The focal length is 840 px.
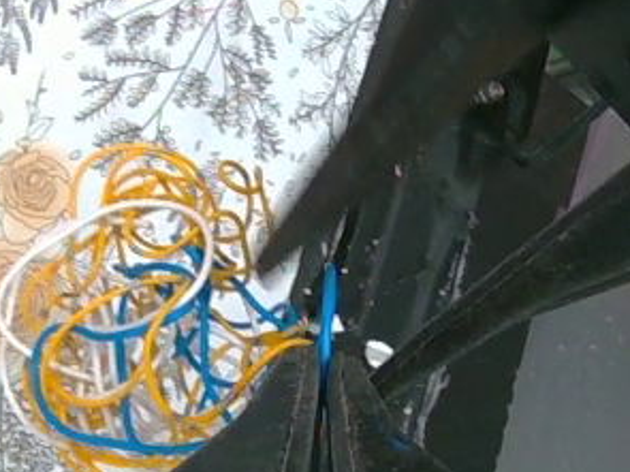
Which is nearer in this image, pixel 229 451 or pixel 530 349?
pixel 229 451

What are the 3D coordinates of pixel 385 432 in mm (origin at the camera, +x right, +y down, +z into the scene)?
(9, 24, 102)

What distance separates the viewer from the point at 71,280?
1.004 feet

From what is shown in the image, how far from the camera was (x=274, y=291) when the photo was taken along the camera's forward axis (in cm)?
35.5

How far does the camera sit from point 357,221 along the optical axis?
0.389 m

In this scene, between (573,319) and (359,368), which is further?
(573,319)

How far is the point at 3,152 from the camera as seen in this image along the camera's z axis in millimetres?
304

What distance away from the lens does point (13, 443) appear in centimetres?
29.7

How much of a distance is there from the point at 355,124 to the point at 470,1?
0.089 feet

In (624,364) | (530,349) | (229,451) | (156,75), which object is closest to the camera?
(229,451)

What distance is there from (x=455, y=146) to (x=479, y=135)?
0.055ft

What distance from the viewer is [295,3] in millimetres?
376

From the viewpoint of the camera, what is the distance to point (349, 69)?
389 millimetres

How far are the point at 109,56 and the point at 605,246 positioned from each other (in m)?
0.250

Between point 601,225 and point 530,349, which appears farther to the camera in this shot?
point 530,349

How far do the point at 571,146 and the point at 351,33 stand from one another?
151 millimetres

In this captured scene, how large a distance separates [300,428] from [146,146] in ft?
0.800

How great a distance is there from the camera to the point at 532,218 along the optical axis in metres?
0.444

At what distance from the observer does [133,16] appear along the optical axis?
1.099 feet

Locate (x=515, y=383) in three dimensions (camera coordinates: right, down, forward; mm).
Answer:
(104, 76, 428)

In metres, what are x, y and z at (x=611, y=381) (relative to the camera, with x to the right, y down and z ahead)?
(0.169, 0.083, 0.468)

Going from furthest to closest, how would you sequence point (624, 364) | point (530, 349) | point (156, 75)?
point (624, 364) > point (530, 349) > point (156, 75)

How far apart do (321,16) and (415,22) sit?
0.878 ft
